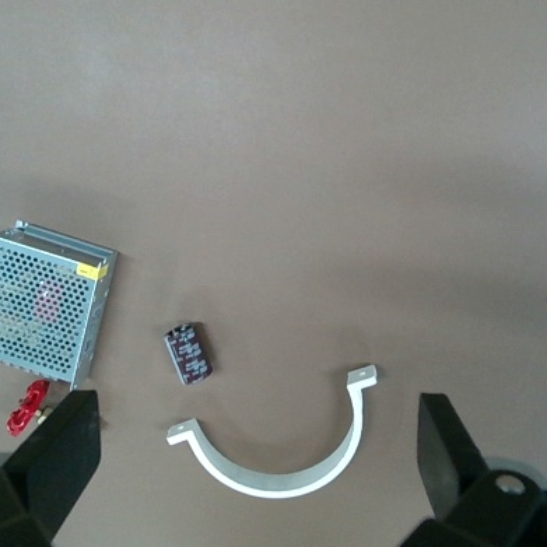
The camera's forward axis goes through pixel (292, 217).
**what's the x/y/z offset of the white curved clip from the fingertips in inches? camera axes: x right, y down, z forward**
(-1.1, 7.2, 13.2)

